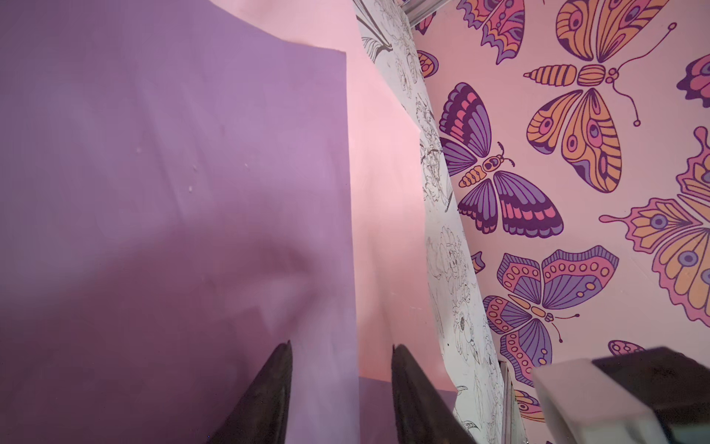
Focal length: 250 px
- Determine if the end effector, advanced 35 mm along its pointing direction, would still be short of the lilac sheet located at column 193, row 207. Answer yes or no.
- no
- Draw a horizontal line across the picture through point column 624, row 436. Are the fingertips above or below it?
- In the picture, the fingertips are above point column 624, row 436.
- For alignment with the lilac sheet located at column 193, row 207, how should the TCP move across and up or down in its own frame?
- Go 5.2 cm left and 5.0 cm up.
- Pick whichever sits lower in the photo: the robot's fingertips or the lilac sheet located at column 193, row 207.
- In the photo, the robot's fingertips appear lower than the lilac sheet located at column 193, row 207.
